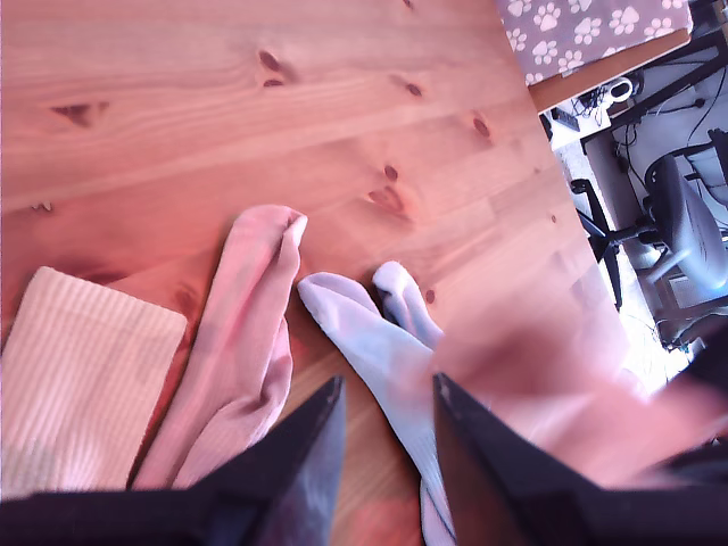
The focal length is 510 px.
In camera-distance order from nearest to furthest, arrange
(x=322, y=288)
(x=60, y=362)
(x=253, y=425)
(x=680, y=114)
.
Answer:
1. (x=60, y=362)
2. (x=253, y=425)
3. (x=322, y=288)
4. (x=680, y=114)

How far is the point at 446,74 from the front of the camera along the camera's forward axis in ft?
1.758

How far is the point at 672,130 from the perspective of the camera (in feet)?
9.624

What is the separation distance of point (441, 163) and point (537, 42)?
1.071 ft

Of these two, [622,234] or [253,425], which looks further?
[622,234]

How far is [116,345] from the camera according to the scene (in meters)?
0.242

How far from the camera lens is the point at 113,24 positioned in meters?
0.294

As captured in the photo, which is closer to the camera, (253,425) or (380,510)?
(253,425)

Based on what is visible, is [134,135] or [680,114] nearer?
[134,135]

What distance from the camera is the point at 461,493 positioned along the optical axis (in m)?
0.102

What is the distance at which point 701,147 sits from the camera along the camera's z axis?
2059 mm

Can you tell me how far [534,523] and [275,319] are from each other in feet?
0.744

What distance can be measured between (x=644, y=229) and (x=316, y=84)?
227.0 cm

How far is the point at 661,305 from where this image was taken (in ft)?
9.786

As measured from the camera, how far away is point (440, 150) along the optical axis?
1.626 ft

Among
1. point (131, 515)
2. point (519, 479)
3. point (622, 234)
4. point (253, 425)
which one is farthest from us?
point (622, 234)

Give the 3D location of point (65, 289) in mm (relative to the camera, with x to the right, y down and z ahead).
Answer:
(-137, 5, 231)

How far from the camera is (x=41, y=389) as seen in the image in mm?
217

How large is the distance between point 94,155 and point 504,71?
0.511 m

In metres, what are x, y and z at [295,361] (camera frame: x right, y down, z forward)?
(-0.048, 0.052, 0.324)

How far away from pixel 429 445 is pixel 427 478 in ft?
0.077

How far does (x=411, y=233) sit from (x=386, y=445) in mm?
173

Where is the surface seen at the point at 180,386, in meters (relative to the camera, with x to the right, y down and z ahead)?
(-0.098, 0.055, 0.264)
